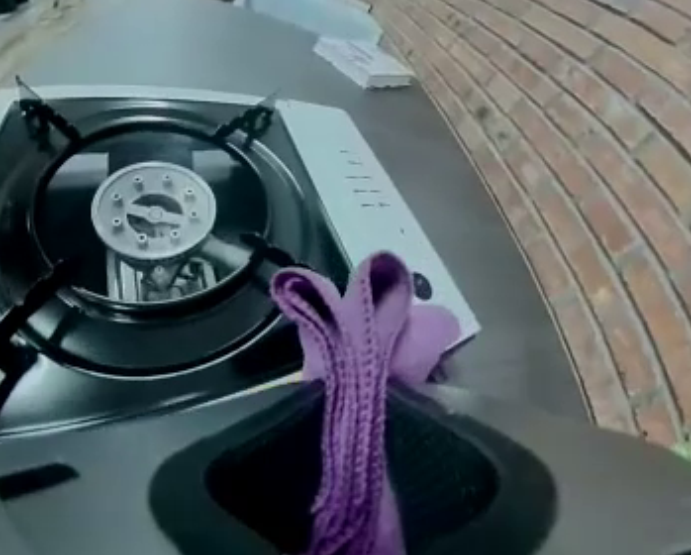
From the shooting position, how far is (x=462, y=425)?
0.076 m

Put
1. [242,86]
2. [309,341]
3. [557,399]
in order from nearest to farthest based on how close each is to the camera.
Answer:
[309,341], [557,399], [242,86]

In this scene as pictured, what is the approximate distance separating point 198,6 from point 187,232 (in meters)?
0.710

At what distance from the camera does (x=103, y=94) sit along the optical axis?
0.162 m

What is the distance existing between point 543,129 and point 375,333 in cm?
57.1

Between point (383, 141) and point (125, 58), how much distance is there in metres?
0.423

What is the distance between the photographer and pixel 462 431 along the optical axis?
7.3cm

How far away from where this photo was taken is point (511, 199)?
51.1 centimetres

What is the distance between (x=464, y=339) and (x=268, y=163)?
0.613ft

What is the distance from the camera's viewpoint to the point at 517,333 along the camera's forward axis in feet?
1.203

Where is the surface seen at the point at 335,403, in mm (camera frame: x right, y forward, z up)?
(-3, 97, -42)

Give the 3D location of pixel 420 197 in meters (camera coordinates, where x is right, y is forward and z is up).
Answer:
(0.113, 0.427, 0.119)

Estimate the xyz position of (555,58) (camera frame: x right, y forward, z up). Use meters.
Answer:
(0.408, 0.407, 0.410)

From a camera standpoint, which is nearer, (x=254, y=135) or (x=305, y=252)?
(x=305, y=252)

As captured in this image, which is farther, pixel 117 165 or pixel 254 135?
pixel 254 135

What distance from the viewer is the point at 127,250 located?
0.129 metres

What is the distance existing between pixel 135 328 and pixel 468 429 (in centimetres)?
13.1

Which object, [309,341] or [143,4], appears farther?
[143,4]

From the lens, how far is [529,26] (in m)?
0.447

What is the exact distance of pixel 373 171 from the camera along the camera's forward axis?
0.820ft

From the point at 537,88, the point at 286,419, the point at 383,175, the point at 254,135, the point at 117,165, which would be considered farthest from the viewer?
the point at 537,88

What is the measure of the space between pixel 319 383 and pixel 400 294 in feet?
0.146

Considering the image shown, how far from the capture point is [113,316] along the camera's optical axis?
0.113 metres
